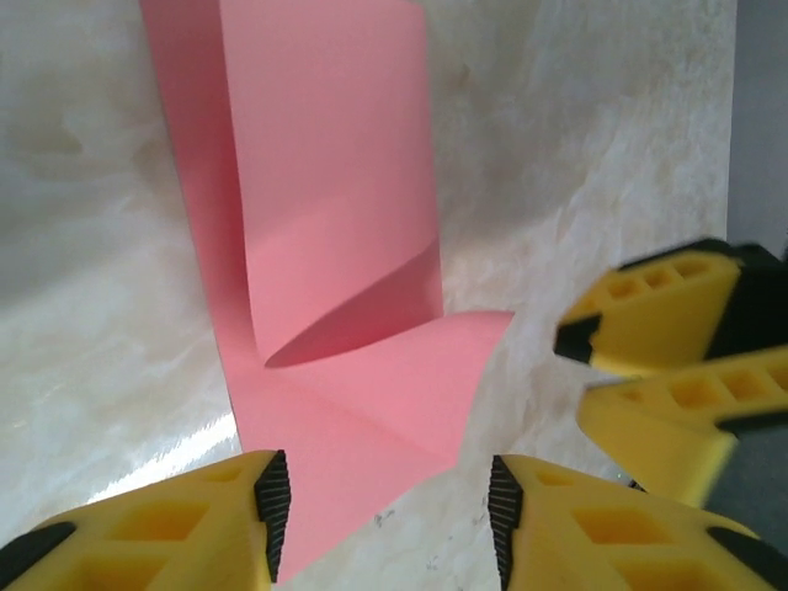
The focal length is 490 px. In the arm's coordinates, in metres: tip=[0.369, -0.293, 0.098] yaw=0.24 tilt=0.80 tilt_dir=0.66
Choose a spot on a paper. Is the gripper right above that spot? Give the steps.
Paper: at (351, 374)
Spot straight below the gripper: (212, 377)
Error right in the picture ≈ 0.055 m
Error up in the picture ≈ -0.011 m
Picture right, in the arm's axes = (cos(yaw), sin(yaw)) = (cos(0.24), sin(0.24)) = (0.971, 0.238)
Picture up, in the arm's axes = (-sin(yaw), cos(yaw)) = (-0.238, 0.971)
Move = error right × picture right + error up × picture up = 0.055 × (0.971, 0.238) + (-0.011) × (-0.238, 0.971) = (0.056, 0.002) m
Target = tip + move = (0.369, -0.293) + (0.056, 0.002) = (0.425, -0.291) m
Length of the move = √(0.056² + 0.002²) = 0.056 m
Lined up (within 0.02 m)? 0.056 ≥ 0.02, so no
